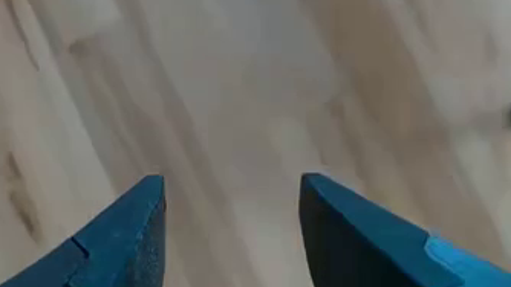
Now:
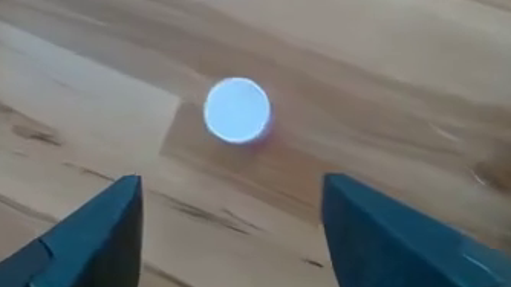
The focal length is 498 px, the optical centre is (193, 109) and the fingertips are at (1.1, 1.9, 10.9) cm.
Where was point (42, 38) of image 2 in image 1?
[87, 135]
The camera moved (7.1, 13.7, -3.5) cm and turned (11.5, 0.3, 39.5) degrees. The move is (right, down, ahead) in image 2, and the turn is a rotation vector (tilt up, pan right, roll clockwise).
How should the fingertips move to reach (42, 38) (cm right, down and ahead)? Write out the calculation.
Match in image 1: (87, 135)
Lens distortion: small
Without the rotation = (87, 135) rotated by (-11.5, -0.3, -39.5) degrees = (157, 296)
Disparity in y = 296 - 38 = 258 px
Pixels from centre = 296 - 109 = 187 px
Depth = (focal length · move down - pixels from centre · move ahead) / disparity = (498 · 13.7 - 187 · (-3.5)) / 258 = (6822.6 - (-654.5)) / 258 = 7477.1 / 258 = 29.0 cm
Right of the camera = (x - centre x) · depth / focal length = (42 - 193) · 29.0 / 498 = -8.8 cm
Down from the camera = (y - centre y) · depth / focal length = (38 - 109) · 29.0 / 498 = -4.1 cm
From the fingertips = (right, down, depth) - fingertips = (-8.8, -4.1, 29.0) - (1.1, 1.9, 10.9) = (-9.9, -6.0, 18.1) cm
Between the fingers? no
